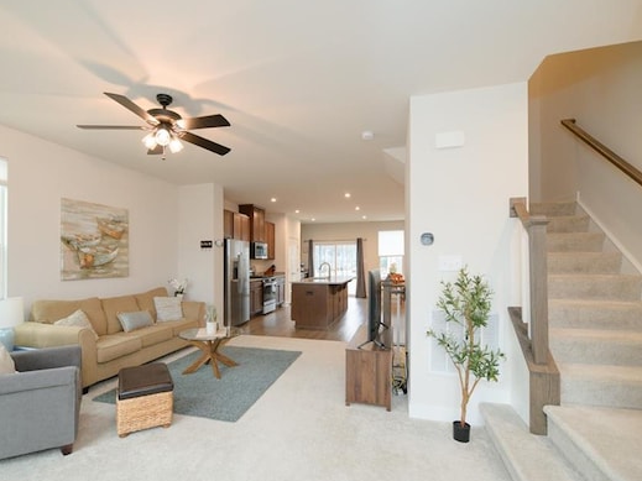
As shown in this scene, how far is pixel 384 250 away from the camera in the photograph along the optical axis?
39.0ft

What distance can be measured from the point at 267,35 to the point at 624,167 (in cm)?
319

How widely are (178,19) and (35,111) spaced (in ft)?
6.91

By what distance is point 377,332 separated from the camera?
127 inches

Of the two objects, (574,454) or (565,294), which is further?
(565,294)

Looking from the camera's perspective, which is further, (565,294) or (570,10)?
(565,294)

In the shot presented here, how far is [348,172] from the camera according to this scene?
205 inches

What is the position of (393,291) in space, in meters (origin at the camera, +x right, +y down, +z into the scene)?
(0.84, 0.60, 3.80)

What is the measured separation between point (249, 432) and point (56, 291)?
118 inches

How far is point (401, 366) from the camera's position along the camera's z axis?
3.89m

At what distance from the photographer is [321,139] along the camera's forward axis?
3754mm

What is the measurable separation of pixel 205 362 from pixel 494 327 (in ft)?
10.8

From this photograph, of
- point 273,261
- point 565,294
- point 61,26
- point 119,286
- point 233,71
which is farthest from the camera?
point 273,261

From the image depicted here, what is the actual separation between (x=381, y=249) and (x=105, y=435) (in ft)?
34.2

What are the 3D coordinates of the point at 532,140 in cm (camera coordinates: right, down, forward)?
(280, -133, 455)

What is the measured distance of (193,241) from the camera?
223 inches

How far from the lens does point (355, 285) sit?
39.0 ft

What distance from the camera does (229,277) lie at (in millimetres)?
6150

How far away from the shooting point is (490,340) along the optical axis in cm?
271

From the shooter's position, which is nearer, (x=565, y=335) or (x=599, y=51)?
(x=565, y=335)

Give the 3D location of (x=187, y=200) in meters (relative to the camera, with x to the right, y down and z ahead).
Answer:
(-2.49, -0.73, 5.72)

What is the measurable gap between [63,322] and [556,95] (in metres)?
6.27

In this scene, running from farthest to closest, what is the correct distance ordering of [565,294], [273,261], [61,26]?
[273,261] → [565,294] → [61,26]
